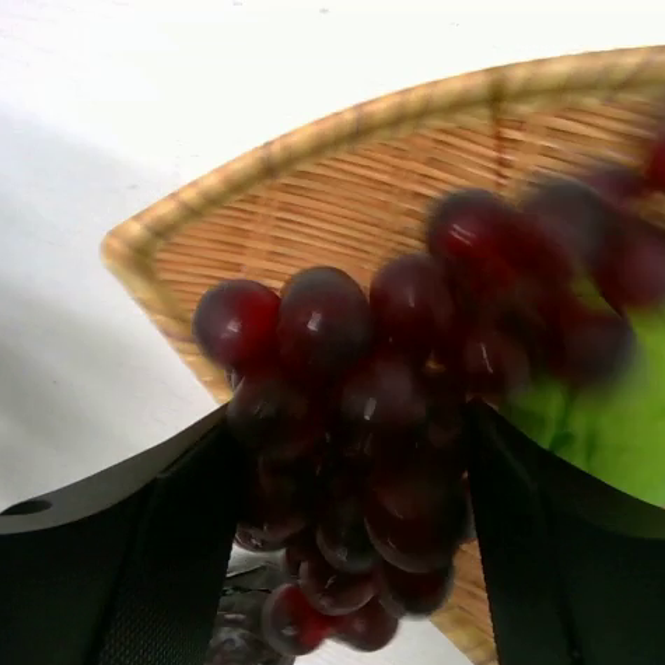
Locate the fruit bowl @ [339, 192] first; is the dark fruit @ [235, 314] on its left or right side in the image?
Left.
Relative to the fruit bowl @ [339, 192], is the dark fruit @ [235, 314] closer to or farther from the camera?
Closer.
Which direction in the image, down or up, should the dark fruit @ [235, 314] be moved toward the fruit bowl @ [339, 192]?
Up.
